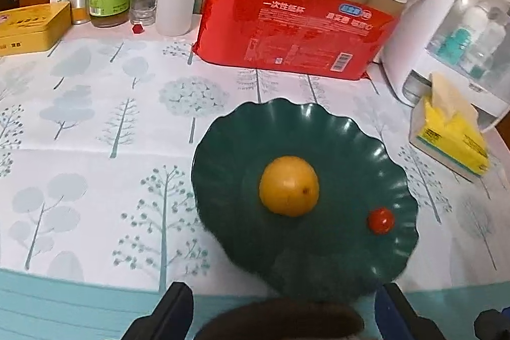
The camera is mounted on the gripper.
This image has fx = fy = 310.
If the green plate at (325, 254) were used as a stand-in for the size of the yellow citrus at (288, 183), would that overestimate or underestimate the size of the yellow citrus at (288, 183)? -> Overestimate
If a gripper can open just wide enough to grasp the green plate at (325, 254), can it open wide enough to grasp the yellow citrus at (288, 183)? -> Yes
